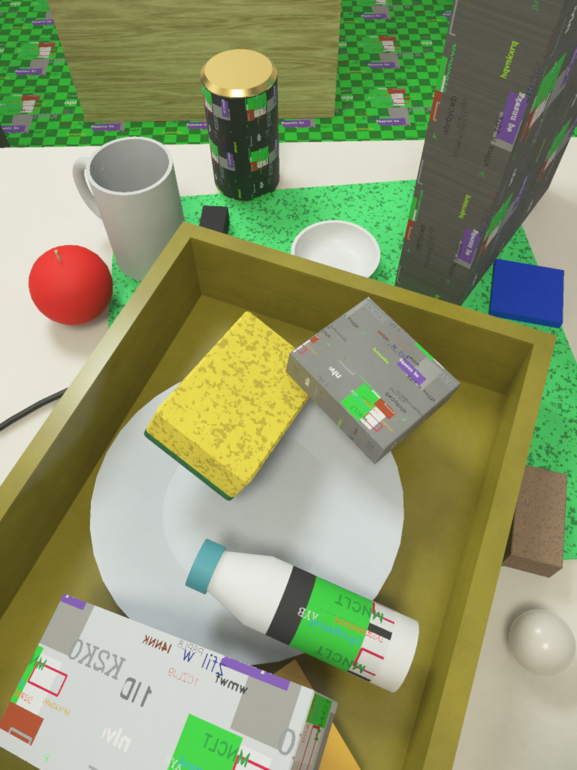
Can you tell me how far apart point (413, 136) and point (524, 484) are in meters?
1.472

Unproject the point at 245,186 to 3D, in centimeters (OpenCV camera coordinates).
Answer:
(-4.1, -19.0, 61.0)

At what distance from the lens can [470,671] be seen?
341mm

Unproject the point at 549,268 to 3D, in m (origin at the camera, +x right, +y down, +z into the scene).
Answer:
(0.236, -0.106, 0.575)

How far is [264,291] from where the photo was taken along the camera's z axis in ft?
1.724

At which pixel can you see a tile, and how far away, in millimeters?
[527,293], 559 millimeters

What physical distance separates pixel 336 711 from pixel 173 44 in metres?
1.592

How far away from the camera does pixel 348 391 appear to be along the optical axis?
1.365ft

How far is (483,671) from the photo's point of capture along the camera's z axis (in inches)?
16.19

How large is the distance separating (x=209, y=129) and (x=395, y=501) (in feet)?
1.218

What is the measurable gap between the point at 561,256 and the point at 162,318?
1.226 feet

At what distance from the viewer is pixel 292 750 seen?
29.3cm

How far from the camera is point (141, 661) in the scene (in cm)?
34.1

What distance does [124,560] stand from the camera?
0.428 m

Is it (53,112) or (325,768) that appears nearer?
(325,768)

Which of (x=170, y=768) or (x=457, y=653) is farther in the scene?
(x=457, y=653)

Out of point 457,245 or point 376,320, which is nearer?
point 376,320

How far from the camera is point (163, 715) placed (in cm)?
32.1
